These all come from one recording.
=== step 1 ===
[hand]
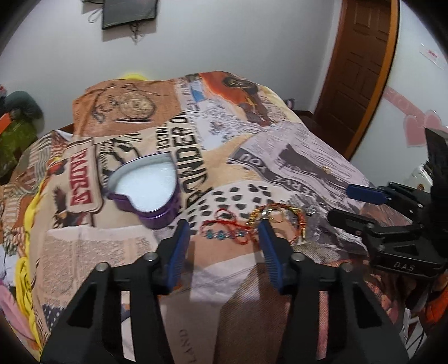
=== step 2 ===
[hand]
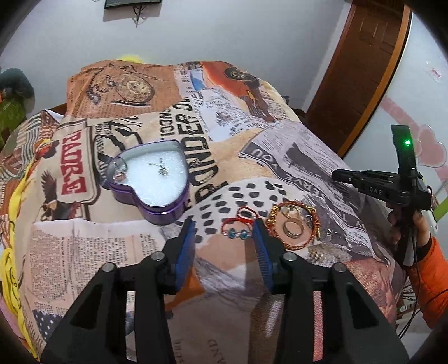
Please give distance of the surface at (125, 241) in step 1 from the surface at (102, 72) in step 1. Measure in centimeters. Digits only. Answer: 138.2
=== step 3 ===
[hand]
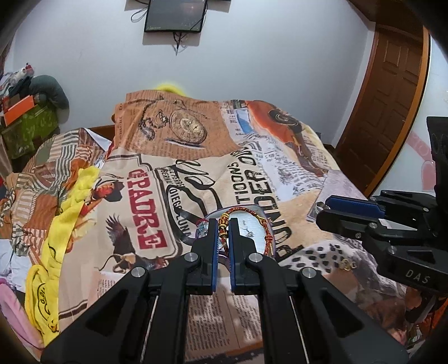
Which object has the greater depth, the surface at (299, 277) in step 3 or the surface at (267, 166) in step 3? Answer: surface at (267, 166) in step 3
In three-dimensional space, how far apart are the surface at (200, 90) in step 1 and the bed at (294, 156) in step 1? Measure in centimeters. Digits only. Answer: 53.3
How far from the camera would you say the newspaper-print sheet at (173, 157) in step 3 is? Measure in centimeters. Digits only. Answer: 42.5
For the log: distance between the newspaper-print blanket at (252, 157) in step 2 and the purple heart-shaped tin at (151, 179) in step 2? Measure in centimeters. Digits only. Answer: 13.0
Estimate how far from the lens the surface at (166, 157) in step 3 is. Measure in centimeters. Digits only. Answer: 41.8
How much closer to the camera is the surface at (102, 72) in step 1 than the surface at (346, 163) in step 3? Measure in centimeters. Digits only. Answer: 91.6
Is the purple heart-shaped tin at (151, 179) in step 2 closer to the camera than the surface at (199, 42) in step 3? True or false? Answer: True.
